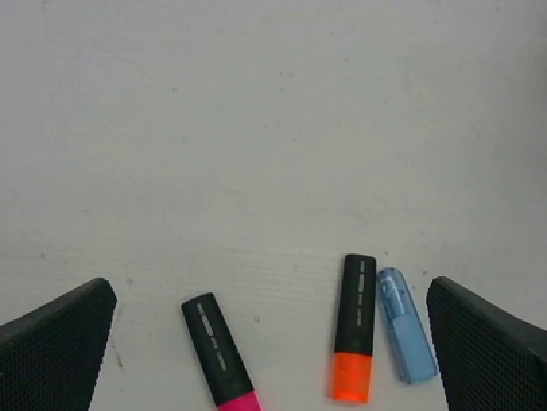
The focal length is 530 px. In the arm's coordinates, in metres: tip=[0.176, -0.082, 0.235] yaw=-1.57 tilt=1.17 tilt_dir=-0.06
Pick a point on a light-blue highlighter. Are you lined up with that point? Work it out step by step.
Light-blue highlighter: pixel (411, 349)
Spot straight below the gripper: (228, 371)
Offset right in the image: about 0.129 m
Offset up in the image: about 0.016 m
Image right, in the arm's axes = (cos(yaw), sin(yaw)) = (cos(-1.57), sin(-1.57)) = (0.001, -1.000)
Image up, in the arm's axes = (-sin(yaw), cos(yaw)) = (1.000, 0.001)
Move = offset right * image right + offset up * image up = 0.129 * (0.001, -1.000) + 0.016 * (1.000, 0.001) = (0.016, -0.129) m
Goal = tip + move = (0.176, -0.082) + (0.016, -0.129) = (0.192, -0.211) m
Distance to move = sqrt(0.016^2 + (-0.129)^2) = 0.130 m
Lined up (within 0.02 m)? 0.130 >= 0.02, so no
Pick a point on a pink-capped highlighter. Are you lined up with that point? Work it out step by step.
Pink-capped highlighter: pixel (228, 382)
Spot straight below the gripper: (228, 371)
Offset right in the image: about 0.000 m
Offset up in the image: about -0.007 m
Image right, in the arm's axes = (cos(yaw), sin(yaw)) = (cos(-1.57), sin(-1.57)) = (0.001, -1.000)
Image up, in the arm's axes = (-sin(yaw), cos(yaw)) = (1.000, 0.001)
Move = offset right * image right + offset up * image up = 0.000 * (0.001, -1.000) + (-0.007) * (1.000, 0.001) = (-0.007, 0.000) m
Goal = tip + move = (0.176, -0.082) + (-0.007, 0.000) = (0.169, -0.082) m
Distance to move = sqrt((-0.007)^2 + 0.000^2) = 0.007 m
Lined up (within 0.02 m)? 0.007 < 0.02, so yes
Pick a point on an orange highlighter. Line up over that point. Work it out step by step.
Orange highlighter: pixel (355, 329)
Spot straight below the gripper: (228, 371)
Offset right in the image: about 0.087 m
Offset up in the image: about 0.029 m
Image right, in the arm's axes = (cos(yaw), sin(yaw)) = (cos(-1.57), sin(-1.57)) = (0.001, -1.000)
Image up, in the arm's axes = (-sin(yaw), cos(yaw)) = (1.000, 0.001)
Move = offset right * image right + offset up * image up = 0.087 * (0.001, -1.000) + 0.029 * (1.000, 0.001) = (0.029, -0.087) m
Goal = tip + move = (0.176, -0.082) + (0.029, -0.087) = (0.205, -0.169) m
Distance to move = sqrt(0.029^2 + (-0.087)^2) = 0.092 m
Lined up already (within 0.02 m)? 0.092 >= 0.02, so no
